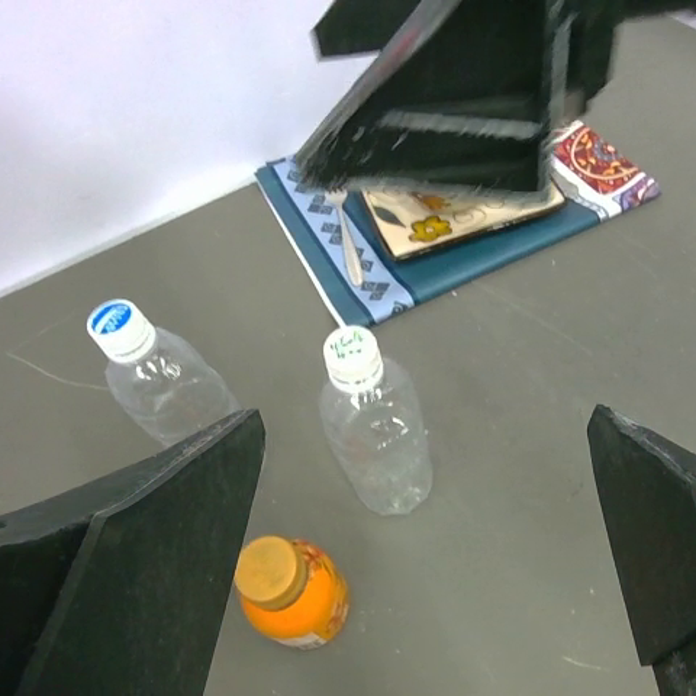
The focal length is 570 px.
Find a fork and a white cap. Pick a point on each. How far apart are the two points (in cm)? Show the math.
Fork: pixel (351, 260), depth ≈ 62.5 cm
White cap: pixel (119, 329), depth ≈ 32.5 cm
Difference across the image ≈ 13.1 cm
Depth difference = 62.5 - 32.5 = 30.0 cm
Distance = sqrt(difference across the image^2 + depth difference^2) = sqrt(13.1^2 + 30.0^2) = 32.7 cm
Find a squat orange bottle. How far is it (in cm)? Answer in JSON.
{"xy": [290, 586], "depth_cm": 33.6}
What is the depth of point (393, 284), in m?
0.598
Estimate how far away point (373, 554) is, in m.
0.454
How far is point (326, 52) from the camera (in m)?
0.242
